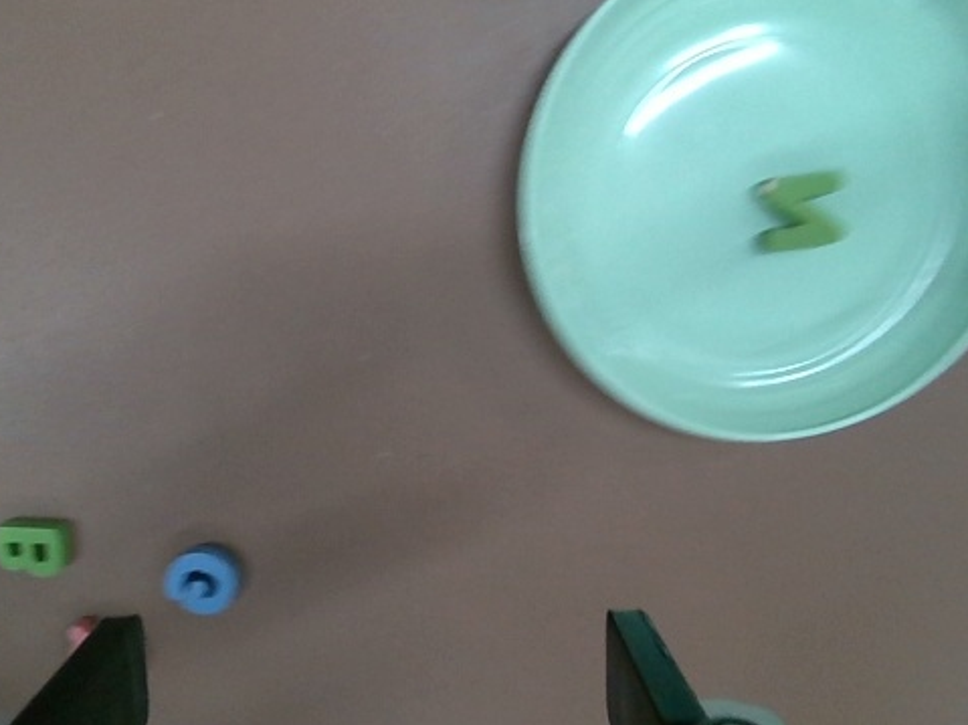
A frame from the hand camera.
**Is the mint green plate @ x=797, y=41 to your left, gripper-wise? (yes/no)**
No

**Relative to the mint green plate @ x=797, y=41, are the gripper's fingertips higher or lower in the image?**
Lower

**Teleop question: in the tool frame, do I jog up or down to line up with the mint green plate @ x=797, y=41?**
Up

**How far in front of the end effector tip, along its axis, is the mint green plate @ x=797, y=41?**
159 millimeters

